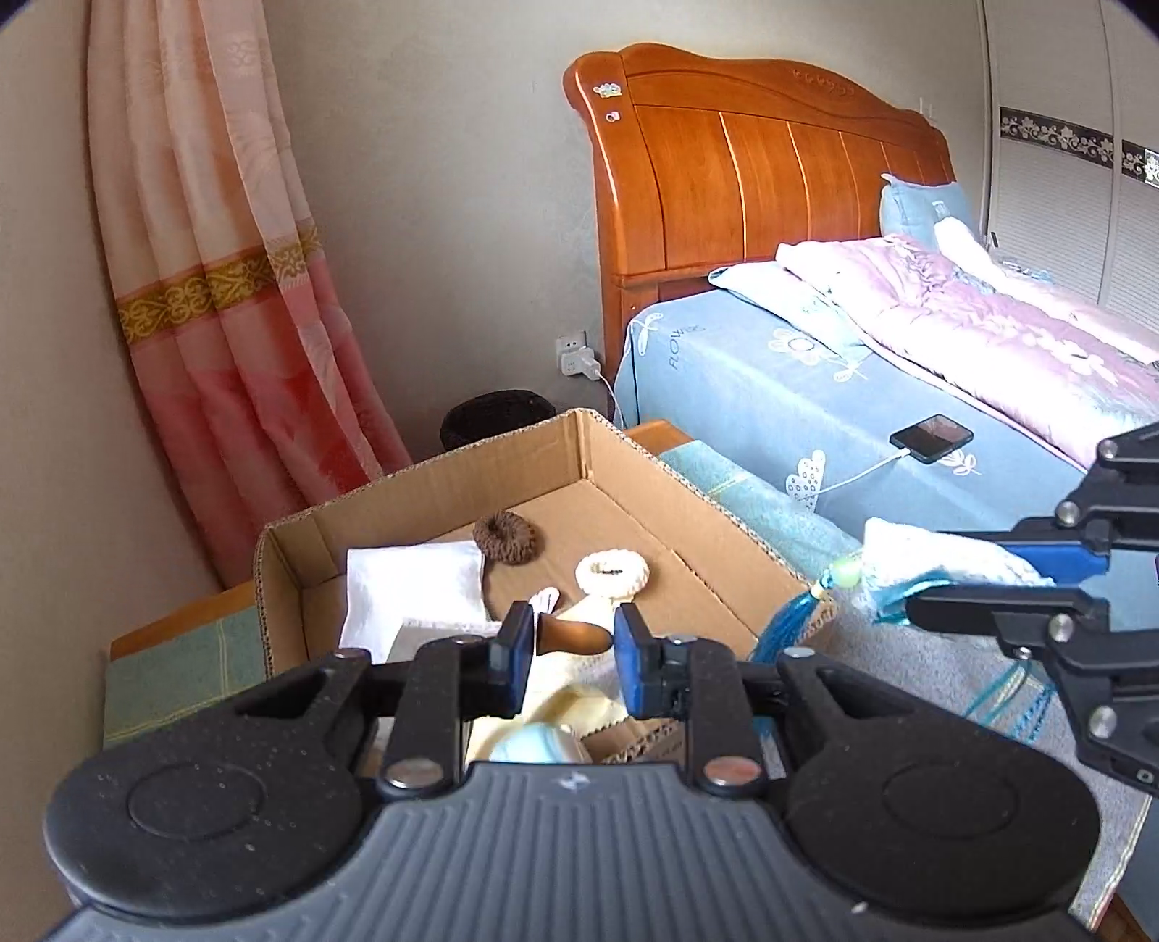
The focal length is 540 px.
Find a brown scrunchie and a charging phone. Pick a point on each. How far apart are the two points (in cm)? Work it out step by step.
Brown scrunchie: at (505, 537), depth ≈ 36.0 cm
Charging phone: at (931, 439), depth ≈ 65.0 cm
Gap in the image plane ≈ 57.0 cm
Depth gap = 65.0 - 36.0 = 29.0 cm
Distance = √(gap in the image plane² + depth gap²) = √(57.0² + 29.0²) = 64.0 cm
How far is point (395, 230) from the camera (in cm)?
97.7
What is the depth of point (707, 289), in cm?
118.1
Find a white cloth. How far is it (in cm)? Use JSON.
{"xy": [410, 588], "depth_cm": 32.1}
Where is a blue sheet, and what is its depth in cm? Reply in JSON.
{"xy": [761, 377], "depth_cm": 84.3}
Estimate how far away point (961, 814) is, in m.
0.041
